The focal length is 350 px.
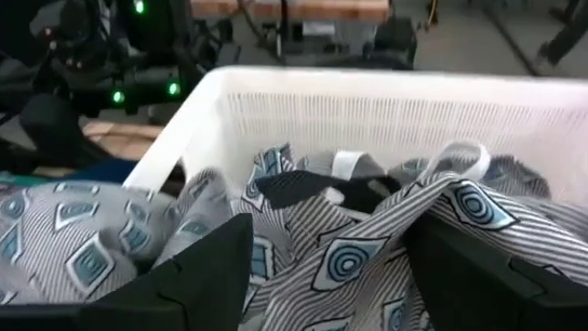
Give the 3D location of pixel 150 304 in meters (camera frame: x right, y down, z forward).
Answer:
(-0.023, 0.022, 0.056)

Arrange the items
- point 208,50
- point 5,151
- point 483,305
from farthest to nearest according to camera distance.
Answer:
1. point 5,151
2. point 208,50
3. point 483,305

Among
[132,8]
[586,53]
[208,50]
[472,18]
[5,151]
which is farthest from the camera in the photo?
[472,18]

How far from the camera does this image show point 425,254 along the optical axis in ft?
0.296

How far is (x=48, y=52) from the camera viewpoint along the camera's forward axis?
0.344 metres

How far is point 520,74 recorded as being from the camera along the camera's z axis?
274.8 centimetres

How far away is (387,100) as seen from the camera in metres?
0.363

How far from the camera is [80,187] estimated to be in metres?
0.181

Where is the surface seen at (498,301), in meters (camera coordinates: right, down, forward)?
(0.038, 0.025, 0.062)

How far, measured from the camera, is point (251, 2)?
1.368 metres

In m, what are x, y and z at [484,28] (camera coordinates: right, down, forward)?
(1.963, -1.404, 3.550)

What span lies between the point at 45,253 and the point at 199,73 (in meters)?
0.260

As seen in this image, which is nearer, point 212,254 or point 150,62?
point 212,254

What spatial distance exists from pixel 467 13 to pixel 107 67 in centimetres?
446.4

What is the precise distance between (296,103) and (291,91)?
0.014 m

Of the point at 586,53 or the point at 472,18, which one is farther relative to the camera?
the point at 472,18

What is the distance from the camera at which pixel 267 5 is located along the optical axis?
136.0 cm

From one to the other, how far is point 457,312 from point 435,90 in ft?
1.029

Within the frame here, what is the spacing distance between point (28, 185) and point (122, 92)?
9.64 inches

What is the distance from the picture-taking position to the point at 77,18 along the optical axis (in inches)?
12.95

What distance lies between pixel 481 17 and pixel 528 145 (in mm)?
4232

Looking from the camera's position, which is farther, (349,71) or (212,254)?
(349,71)

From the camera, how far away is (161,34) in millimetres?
348
